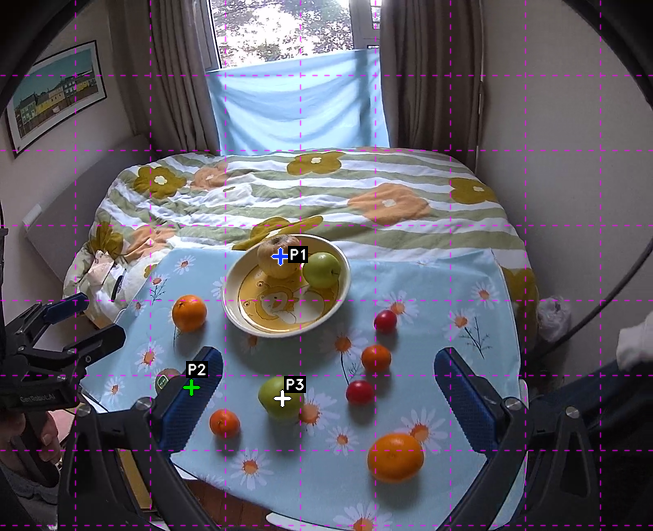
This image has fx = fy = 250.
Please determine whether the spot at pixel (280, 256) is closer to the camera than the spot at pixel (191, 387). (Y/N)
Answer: N
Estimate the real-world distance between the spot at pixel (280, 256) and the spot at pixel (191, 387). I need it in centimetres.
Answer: From the spot at pixel (280, 256) to the spot at pixel (191, 387) it is 29.5 centimetres.
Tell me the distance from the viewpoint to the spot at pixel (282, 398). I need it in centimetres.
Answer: In this image, the depth of the spot at pixel (282, 398) is roughly 24.1 centimetres.
